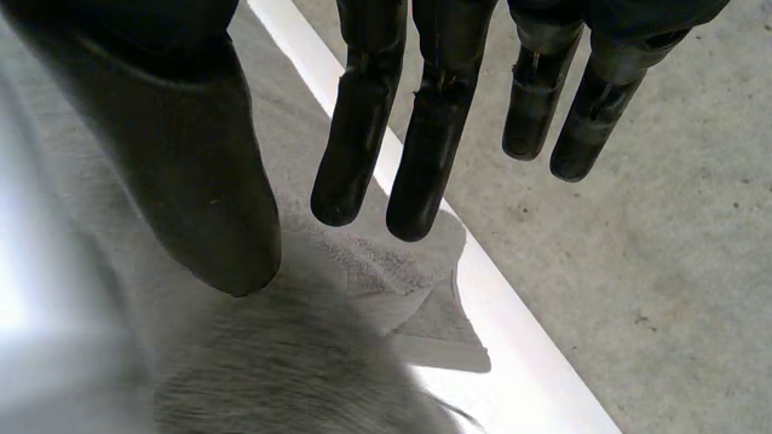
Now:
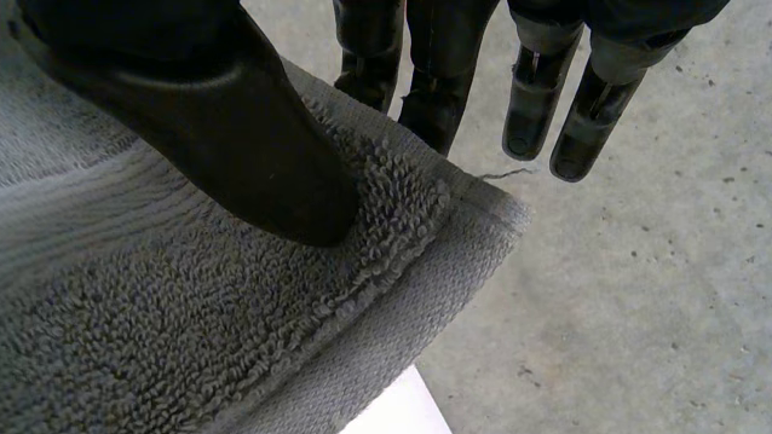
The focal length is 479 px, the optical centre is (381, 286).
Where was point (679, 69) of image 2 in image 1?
[768, 28]
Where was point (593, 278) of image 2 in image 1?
[698, 231]
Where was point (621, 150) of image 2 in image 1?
[715, 112]
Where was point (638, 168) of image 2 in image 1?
[733, 127]
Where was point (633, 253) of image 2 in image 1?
[735, 204]
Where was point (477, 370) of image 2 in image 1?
[597, 323]
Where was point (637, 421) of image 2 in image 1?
[752, 351]
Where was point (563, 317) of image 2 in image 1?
[672, 268]
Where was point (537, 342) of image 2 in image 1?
[650, 293]
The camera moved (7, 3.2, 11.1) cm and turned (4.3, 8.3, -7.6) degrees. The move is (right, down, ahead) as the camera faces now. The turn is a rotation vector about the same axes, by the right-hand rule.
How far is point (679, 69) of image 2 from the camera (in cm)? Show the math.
Match in image 1: (768, 28)
Lens distortion: small
With the camera's turn undone = (768, 28) rotated by (-4.3, -8.3, 7.6) degrees = (679, 137)
Shift in y = 137 - 69 = 68 px
Pixels from centre = 137 - 286 = -149 px
Depth = (focal length × move down - pixels from centre × move ahead) / shift = (479 × 3.2 - (-149) × 11.1) / 68 = (1532.8 - (-1653.9)) / 68 = 3186.7 / 68 = 46.9 cm
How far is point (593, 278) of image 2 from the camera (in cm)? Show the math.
Match in image 1: (698, 231)
Lens distortion: small
With the camera's turn undone = (698, 231) rotated by (-4.3, -8.3, 7.6) degrees = (608, 305)
Shift in y = 305 - 278 = 27 px
Pixels from centre = 305 - 286 = 19 px
Depth = (focal length × move down - pixels from centre × move ahead) / shift = (479 × 3.2 - 19 × 11.1) / 27 = (1532.8 - 210.9) / 27 = 1321.9 / 27 = 49.0 cm
